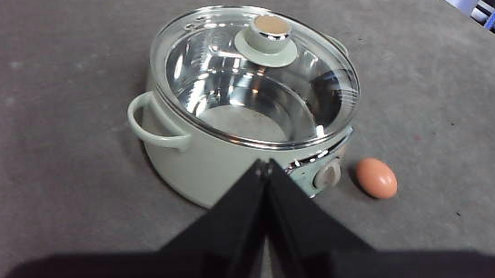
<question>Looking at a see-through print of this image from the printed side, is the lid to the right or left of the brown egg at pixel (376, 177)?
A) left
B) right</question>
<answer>A)</answer>
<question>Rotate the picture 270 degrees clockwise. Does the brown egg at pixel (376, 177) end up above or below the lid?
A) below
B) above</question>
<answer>B)</answer>
